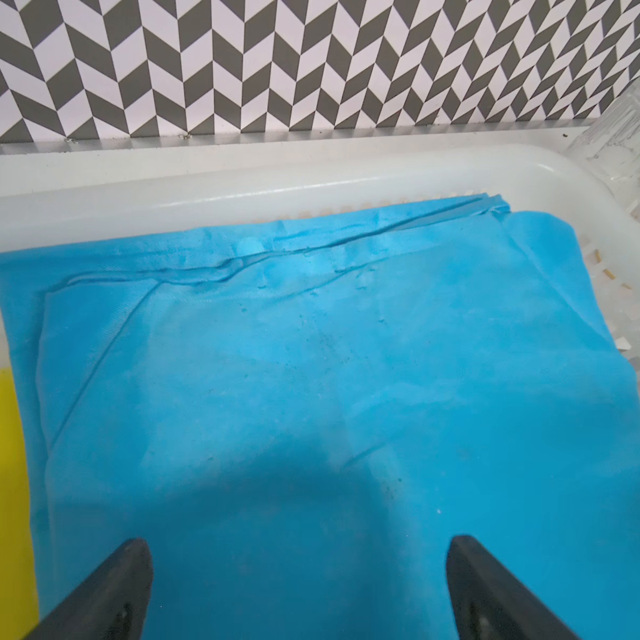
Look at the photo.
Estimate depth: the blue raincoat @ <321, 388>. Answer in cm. 14.0 cm
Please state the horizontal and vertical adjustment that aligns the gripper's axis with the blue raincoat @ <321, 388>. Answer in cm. Right by 2.1 cm, up by 0.6 cm
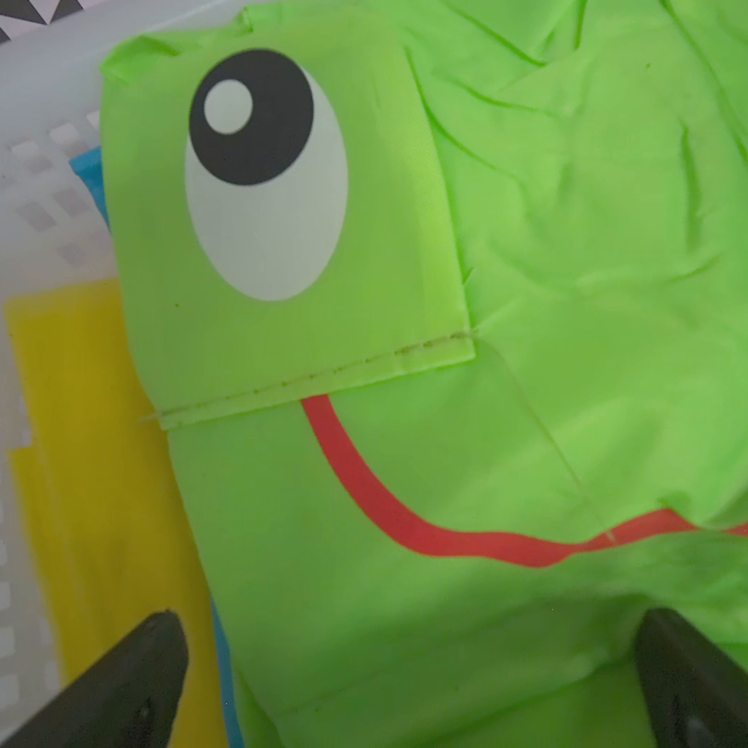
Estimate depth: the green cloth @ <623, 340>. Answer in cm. 10.3 cm
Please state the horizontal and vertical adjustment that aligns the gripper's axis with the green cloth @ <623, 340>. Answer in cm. Right by 5.5 cm, up by 4.1 cm
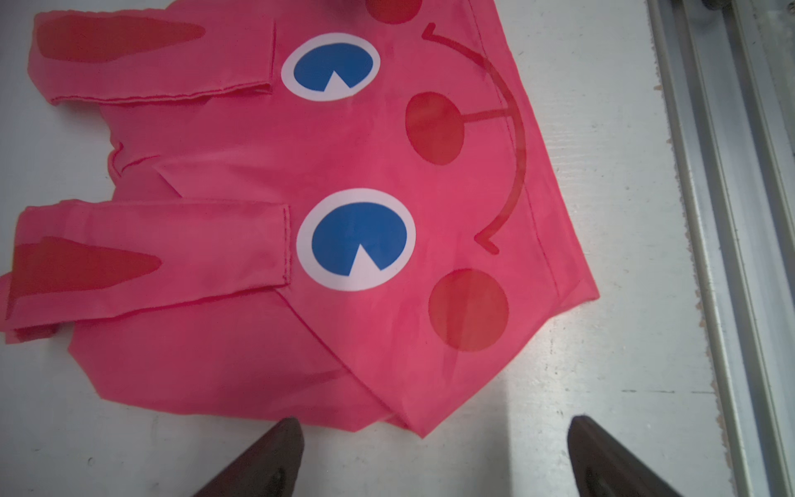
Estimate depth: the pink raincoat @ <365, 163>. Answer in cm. 15.4 cm
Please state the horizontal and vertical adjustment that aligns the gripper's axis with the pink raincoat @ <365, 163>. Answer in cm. Left by 2.5 cm, up by 6.2 cm
